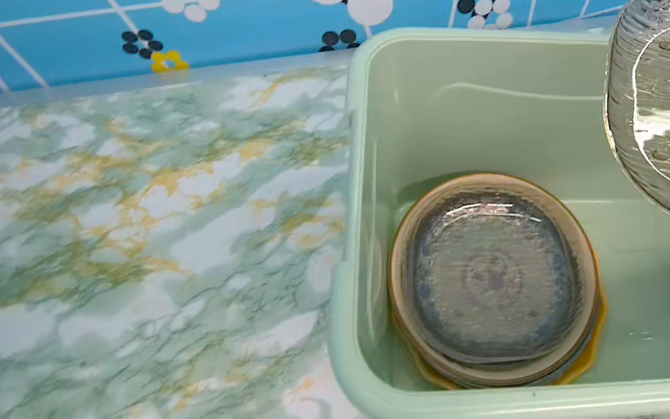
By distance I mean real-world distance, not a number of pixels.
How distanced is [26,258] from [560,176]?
1.616 feet

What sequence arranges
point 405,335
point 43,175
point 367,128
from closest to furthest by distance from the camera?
point 367,128 → point 405,335 → point 43,175

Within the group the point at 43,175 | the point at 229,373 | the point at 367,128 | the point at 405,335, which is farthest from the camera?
the point at 43,175

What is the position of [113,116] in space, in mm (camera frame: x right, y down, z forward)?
(-221, -95, 606)

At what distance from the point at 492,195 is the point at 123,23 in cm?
43.5

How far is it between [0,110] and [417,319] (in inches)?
19.23

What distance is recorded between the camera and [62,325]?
49.3 centimetres

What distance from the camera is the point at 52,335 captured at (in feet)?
1.609

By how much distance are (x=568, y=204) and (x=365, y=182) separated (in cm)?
28.6

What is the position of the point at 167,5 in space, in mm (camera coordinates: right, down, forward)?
(-168, -208, 595)

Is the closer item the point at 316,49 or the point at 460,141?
the point at 460,141

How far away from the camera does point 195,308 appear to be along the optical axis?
486 millimetres

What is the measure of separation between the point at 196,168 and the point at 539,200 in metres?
0.349

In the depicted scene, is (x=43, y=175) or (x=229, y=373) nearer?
(x=229, y=373)

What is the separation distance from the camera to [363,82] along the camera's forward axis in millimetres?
340

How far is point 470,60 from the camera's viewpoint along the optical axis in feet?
1.182

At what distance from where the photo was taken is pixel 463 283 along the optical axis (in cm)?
41.7

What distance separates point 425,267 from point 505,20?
1.355 feet

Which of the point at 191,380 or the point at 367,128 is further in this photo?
the point at 191,380

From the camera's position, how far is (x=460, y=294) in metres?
0.412

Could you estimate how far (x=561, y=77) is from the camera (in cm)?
36.2

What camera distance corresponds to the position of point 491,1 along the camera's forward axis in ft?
2.067

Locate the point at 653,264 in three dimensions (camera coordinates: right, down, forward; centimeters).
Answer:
(32.7, 5.5, 44.7)
